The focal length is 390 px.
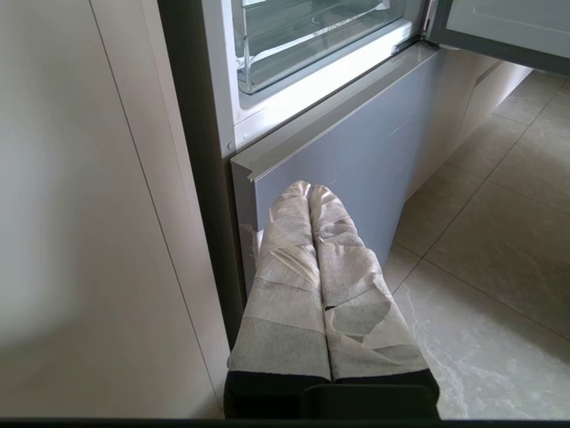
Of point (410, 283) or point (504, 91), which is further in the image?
point (504, 91)

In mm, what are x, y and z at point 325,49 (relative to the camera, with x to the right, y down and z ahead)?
(66, -278, 662)

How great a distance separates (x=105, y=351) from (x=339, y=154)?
18.79 inches

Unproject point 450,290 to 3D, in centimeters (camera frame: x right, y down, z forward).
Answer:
(56.5, 26.2, 134.5)

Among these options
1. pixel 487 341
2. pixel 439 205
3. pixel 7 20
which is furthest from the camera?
pixel 439 205

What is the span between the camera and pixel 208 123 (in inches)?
19.62

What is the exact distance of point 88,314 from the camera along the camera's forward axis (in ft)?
1.637

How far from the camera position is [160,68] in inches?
16.31

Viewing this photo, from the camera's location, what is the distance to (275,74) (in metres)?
0.587

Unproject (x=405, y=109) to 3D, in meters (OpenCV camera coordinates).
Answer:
(0.245, -0.215, 0.809)

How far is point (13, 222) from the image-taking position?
1.200 ft

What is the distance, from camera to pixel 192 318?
710 millimetres

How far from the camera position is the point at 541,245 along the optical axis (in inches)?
58.69

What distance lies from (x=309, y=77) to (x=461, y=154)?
4.917 feet

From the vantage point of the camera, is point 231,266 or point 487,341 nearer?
point 231,266

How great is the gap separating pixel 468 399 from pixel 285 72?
1.024m

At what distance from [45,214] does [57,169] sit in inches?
2.01

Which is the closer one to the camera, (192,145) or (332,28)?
(192,145)

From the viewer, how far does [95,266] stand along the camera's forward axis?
0.473 m

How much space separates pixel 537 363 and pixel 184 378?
102.8 cm

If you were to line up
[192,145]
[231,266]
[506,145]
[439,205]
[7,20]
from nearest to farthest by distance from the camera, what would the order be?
1. [7,20]
2. [192,145]
3. [231,266]
4. [439,205]
5. [506,145]

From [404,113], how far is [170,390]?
74.3 cm

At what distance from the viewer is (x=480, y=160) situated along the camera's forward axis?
184.7cm
